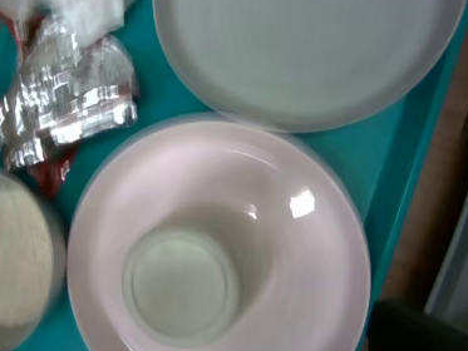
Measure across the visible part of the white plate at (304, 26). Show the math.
Physical size ≈ 17.4 cm
Edges: (158, 37), (449, 37)
Size in pixels = 449 - 158 = 291 px
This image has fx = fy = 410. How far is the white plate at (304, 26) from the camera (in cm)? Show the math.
Distance = focal length × physical size / size in pixels = 410 × 17.4 / 291 = 24.5 cm
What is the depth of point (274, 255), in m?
0.26
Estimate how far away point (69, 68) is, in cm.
27.9
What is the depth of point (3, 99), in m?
0.30
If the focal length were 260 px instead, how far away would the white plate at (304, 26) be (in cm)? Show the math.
Distance = focal length × physical size / size in pixels = 260 × 17.4 / 291 = 15.5 cm
